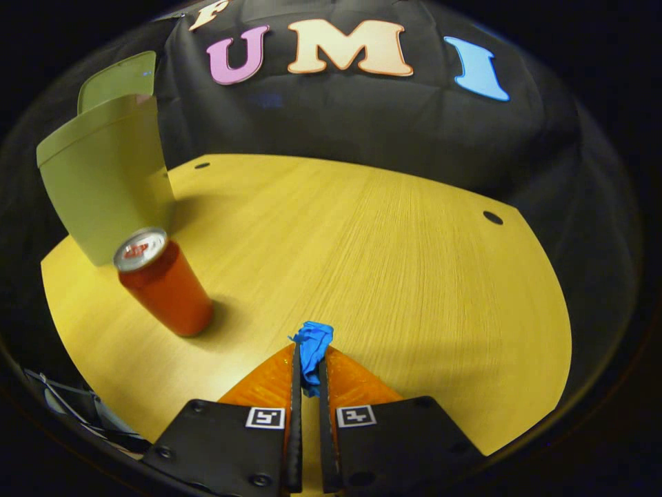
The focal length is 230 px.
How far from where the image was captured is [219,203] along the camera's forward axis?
403mm

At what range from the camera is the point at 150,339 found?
0.17m

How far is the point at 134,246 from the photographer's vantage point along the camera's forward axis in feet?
0.42

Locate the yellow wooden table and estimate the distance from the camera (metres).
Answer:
(392, 262), 0.295 metres

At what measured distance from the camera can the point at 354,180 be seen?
0.52 meters

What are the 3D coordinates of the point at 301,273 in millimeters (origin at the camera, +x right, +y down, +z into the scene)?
(-34, 33, 267)

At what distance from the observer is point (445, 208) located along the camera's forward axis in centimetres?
45.3

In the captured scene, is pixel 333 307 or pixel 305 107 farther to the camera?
pixel 305 107

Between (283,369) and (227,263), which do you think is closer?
(283,369)

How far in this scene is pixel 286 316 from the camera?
0.22 metres

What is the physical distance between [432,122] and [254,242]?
565 millimetres

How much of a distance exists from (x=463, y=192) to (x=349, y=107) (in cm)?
40.9

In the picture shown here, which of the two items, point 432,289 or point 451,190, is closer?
point 432,289

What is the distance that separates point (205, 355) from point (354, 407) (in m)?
0.17

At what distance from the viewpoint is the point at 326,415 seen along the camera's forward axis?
6.6 cm

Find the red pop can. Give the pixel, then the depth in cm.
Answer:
(165,284), 13.7 cm

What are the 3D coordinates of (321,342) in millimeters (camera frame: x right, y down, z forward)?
(-4, 65, 129)

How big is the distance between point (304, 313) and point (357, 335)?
0.196ft

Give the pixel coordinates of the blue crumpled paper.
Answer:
(312, 343)

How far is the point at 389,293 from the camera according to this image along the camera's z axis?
0.825 feet

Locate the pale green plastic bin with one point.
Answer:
[109, 179]
